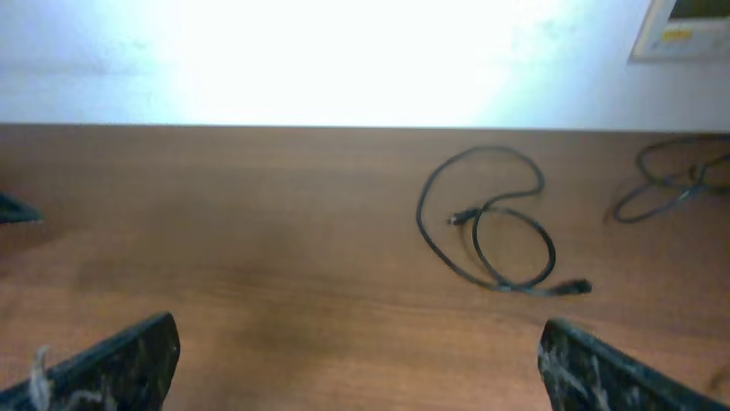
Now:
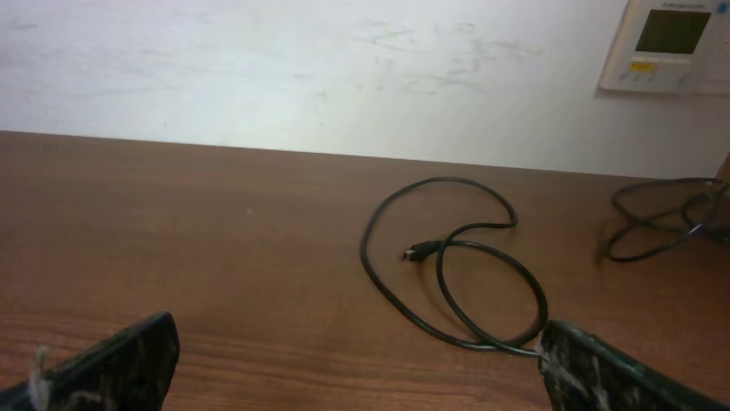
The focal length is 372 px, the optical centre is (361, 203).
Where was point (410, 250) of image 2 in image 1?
[453, 217]
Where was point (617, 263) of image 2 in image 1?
[621, 223]
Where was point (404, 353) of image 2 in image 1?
[448, 292]
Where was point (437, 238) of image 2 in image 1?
[474, 206]
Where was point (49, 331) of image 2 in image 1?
[226, 280]
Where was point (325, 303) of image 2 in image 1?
[394, 258]
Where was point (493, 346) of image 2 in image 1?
[510, 287]
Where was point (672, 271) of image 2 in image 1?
[669, 226]
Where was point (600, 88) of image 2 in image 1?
[633, 56]
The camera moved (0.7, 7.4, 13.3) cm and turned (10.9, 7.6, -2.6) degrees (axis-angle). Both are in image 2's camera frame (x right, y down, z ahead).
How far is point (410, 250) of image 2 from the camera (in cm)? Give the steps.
In image 1: (453, 217)
Lens distortion: small
Without the rotation = (453, 217) rotated by (-10.9, -7.6, 2.6) degrees = (401, 291)
Disparity in y = 291 - 250 = 41 px
Pixels from centre = 291 - 203 = 88 px
Depth = (focal length * move down - pixels from centre * move ahead) / disparity = (372 * 7.4 - 88 * 13.3) / 41 = (2752.8 - 1170.4) / 41 = 1582.4 / 41 = 38.6 cm
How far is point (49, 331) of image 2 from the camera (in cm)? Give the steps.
In image 1: (226, 280)
Lens distortion: small
Without the rotation = (226, 280) rotated by (-10.9, -7.6, 2.6) degrees = (151, 357)
Disparity in x = 151 - 49 = 102 px
Pixels from centre = 151 - 361 = -210 px
Depth = (focal length * move right - pixels from centre * move ahead) / disparity = (372 * 0.7 - (-210) * 13.3) / 102 = (260.4 - (-2793)) / 102 = 3053.4 / 102 = 29.9 cm
